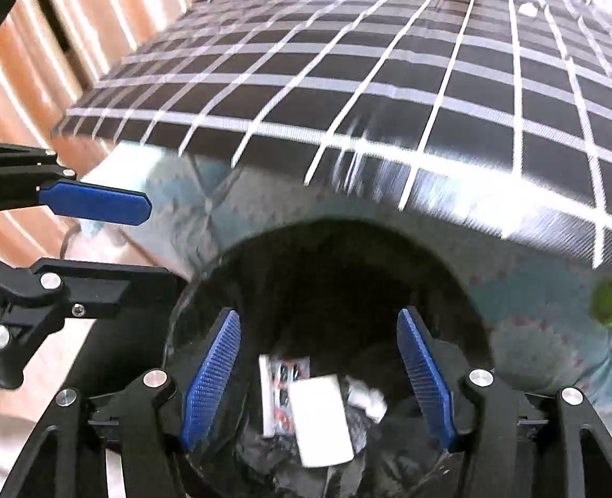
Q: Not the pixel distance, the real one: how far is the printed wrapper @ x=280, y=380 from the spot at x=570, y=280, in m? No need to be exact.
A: I get 0.37 m.
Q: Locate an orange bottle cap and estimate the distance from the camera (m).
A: No orange bottle cap in view, so I can't say.
